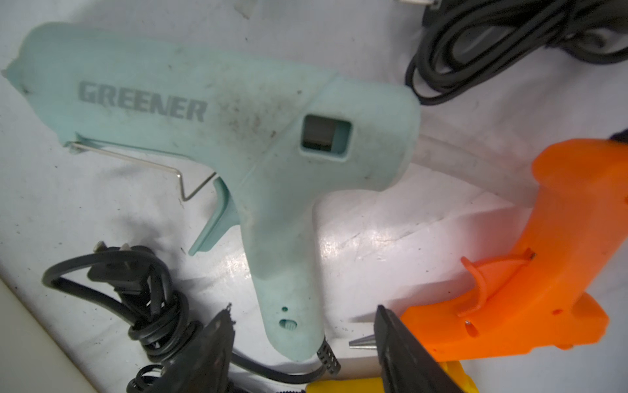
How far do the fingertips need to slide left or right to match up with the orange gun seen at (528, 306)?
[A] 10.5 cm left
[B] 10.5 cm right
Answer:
B
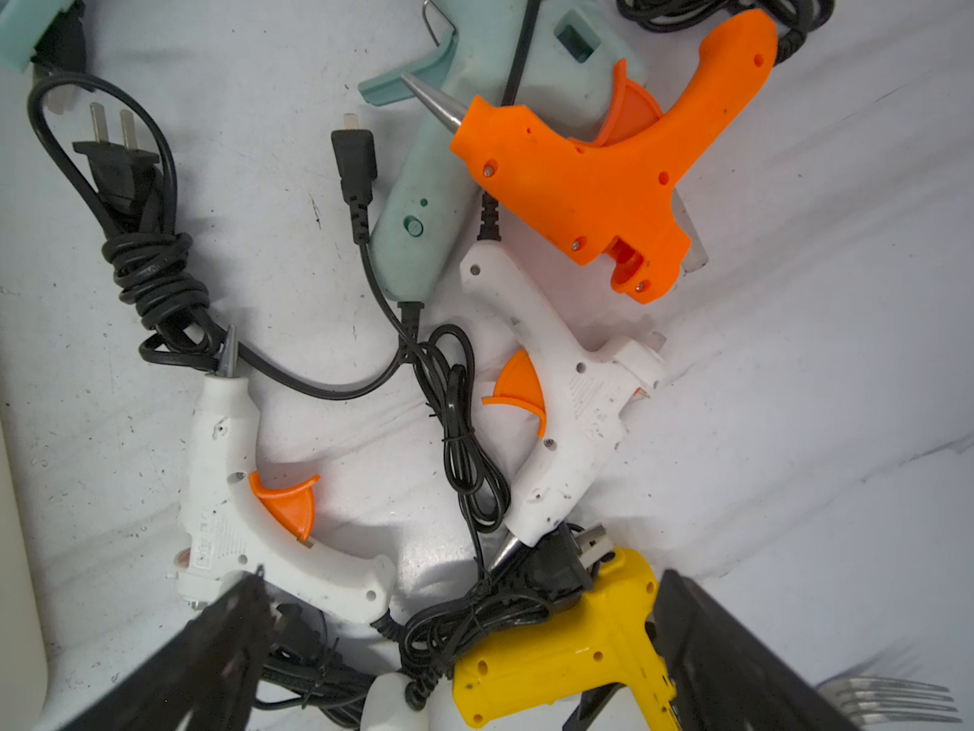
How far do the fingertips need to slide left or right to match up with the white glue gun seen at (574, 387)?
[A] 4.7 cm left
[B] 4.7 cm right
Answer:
B
